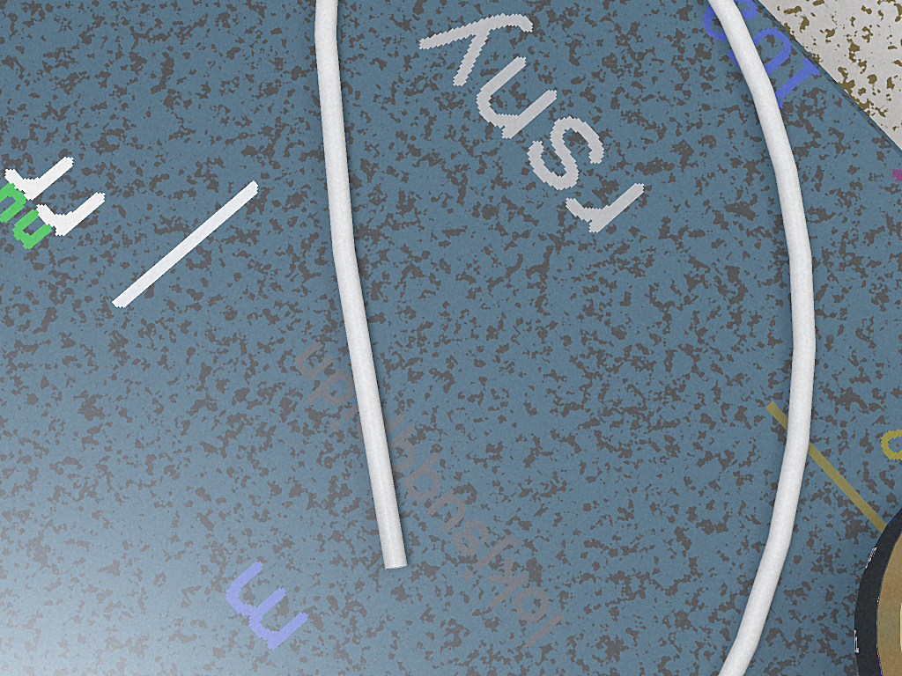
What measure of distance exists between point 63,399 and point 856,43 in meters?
1.047

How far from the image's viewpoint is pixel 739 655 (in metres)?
0.484

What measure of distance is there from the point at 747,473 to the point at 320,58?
0.459 ft

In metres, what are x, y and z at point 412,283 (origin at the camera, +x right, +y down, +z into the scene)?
(-0.009, -0.013, 0.503)

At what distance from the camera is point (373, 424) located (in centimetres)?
49.2

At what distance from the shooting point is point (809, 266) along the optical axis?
19.67 inches

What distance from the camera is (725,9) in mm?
509

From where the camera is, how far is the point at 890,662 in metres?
0.457

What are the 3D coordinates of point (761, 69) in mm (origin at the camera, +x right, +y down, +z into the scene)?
(73, -63, 507)

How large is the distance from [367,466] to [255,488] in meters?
0.027

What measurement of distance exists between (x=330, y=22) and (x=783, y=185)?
4.47 inches

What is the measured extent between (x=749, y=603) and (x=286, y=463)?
0.363ft

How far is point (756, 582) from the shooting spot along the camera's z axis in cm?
48.8

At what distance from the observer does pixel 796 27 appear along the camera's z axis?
1458mm

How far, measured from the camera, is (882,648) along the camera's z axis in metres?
0.458

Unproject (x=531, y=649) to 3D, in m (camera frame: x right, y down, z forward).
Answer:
(0.018, 0.071, 0.489)

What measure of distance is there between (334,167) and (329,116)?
1.2cm

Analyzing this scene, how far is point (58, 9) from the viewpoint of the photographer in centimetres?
51.4
